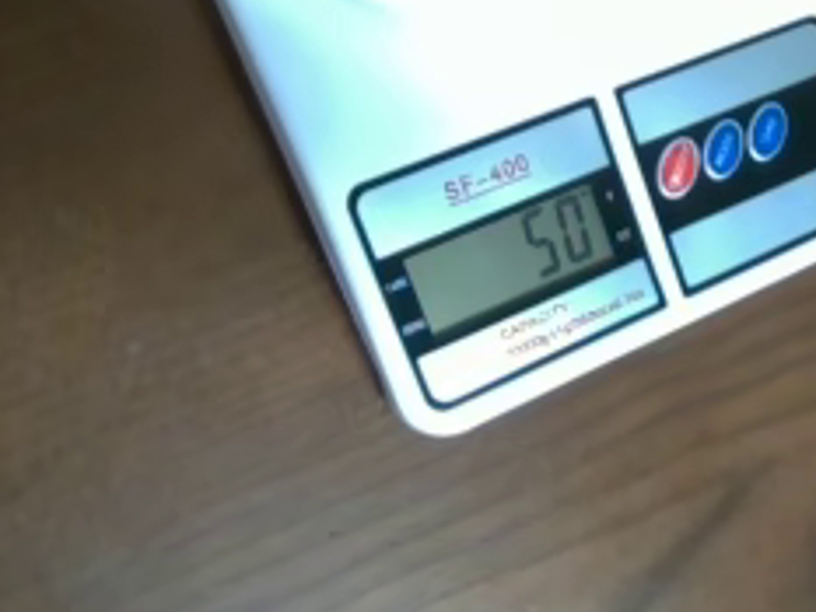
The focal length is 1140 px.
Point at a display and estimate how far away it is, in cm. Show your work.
Location: (534, 246)
Endpoints: (422, 296), (602, 218)
Size in pixels = sqrt((602 - 422)^2 + (296 - 218)^2) = 196 px
Real size ≈ 4.9 cm
Depth = focal length * real size / size in pixels = 1140 * 4.9 / 196 = 28.5 cm
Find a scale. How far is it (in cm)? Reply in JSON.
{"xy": [541, 36], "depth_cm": 27.2}
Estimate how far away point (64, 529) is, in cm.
24.9
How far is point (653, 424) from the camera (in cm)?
30.4
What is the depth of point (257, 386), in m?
0.266
